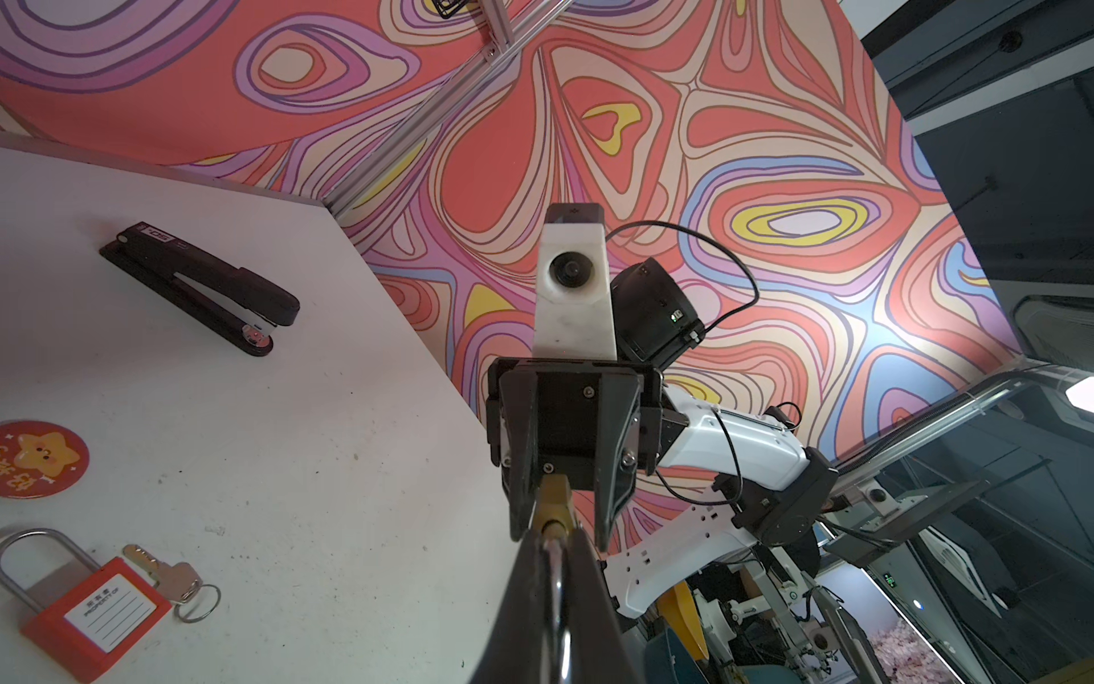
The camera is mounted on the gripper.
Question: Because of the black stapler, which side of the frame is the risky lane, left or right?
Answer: Left.

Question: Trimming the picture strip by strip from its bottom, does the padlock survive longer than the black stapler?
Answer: No.

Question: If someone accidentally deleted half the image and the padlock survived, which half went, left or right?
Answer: Right.

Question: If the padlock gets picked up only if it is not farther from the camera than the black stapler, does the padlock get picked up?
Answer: Yes.

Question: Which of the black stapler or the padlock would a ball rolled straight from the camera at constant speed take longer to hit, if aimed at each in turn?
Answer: The black stapler.

